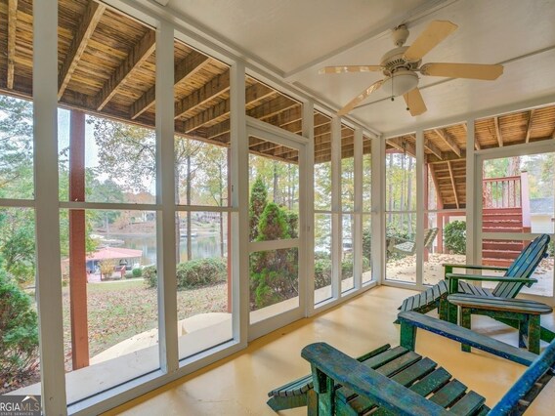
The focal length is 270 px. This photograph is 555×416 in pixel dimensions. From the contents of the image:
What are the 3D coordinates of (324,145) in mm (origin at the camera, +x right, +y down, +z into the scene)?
(669, -878, 3797)

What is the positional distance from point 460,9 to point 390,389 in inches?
98.3

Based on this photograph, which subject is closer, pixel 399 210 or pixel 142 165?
pixel 142 165

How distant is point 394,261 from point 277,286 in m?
2.71

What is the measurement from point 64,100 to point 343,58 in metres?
2.23

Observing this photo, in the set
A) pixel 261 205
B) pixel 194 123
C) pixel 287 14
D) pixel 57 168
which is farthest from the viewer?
pixel 261 205

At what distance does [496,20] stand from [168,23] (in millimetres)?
2525

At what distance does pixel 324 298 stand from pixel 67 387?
281 cm

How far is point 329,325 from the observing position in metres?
3.10

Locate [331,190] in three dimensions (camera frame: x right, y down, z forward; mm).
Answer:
(765, -237, 3793)

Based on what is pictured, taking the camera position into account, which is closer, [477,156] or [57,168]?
[57,168]

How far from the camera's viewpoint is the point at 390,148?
488 cm

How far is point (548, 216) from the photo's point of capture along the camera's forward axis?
11.5 ft

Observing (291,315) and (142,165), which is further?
(291,315)

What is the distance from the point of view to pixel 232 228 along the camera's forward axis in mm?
2663

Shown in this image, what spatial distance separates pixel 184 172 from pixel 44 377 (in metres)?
1.56

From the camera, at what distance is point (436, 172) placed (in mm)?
4487

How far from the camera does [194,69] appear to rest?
98.0 inches

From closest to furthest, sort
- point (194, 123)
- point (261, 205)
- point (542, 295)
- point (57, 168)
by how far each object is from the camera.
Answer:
1. point (57, 168)
2. point (194, 123)
3. point (261, 205)
4. point (542, 295)

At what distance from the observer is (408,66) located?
187 centimetres

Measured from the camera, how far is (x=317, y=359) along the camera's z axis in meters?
1.13

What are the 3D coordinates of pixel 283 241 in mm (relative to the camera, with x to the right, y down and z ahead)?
(81, 391, 3172)

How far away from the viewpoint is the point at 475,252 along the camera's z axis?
3.95 metres
